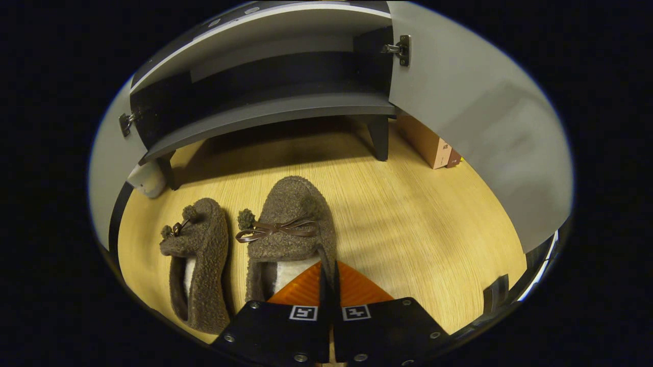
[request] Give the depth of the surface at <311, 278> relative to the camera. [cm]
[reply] 10.7 cm
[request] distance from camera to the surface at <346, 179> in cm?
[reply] 27.6 cm
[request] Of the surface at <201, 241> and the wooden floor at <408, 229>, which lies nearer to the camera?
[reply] the surface at <201, 241>
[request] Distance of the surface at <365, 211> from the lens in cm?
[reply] 23.1 cm
